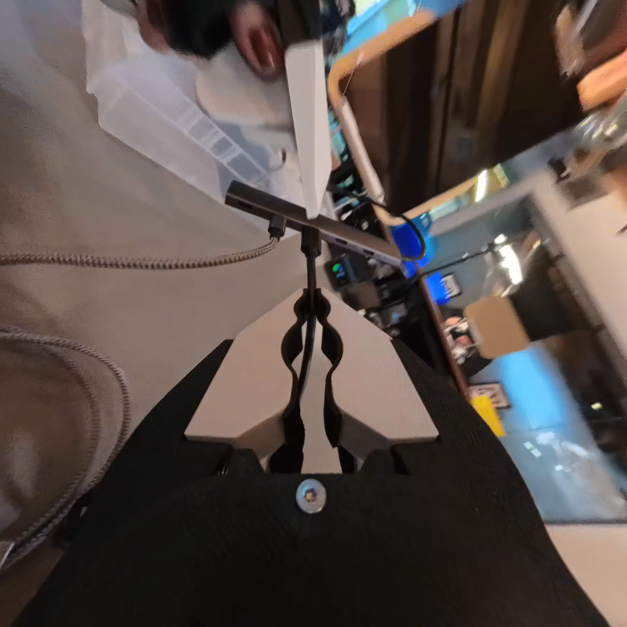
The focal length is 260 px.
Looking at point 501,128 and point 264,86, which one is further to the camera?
point 501,128

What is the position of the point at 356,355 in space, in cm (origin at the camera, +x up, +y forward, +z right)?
(-1.4, 8.9, 1.5)

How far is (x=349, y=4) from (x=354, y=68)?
8.009 ft

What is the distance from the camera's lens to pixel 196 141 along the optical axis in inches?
9.78

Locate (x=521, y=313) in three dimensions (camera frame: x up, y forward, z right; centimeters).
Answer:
(-0.3, 147.1, 116.2)

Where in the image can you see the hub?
[268, 205]

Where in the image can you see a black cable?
[309, 275]

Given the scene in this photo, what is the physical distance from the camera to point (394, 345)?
0.094m

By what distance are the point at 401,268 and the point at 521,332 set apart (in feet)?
2.826

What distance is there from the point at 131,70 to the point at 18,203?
12.0 cm

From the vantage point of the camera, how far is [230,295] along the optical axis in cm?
29.8

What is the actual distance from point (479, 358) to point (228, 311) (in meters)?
2.295

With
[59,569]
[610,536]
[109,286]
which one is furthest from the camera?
[610,536]

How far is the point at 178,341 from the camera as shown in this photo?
0.221 meters

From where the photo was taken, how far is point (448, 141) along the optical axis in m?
0.553

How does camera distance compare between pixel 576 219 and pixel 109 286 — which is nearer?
pixel 109 286

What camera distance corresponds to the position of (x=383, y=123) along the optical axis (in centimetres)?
54.3

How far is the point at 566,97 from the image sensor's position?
528 millimetres

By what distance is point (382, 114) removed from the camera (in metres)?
0.538
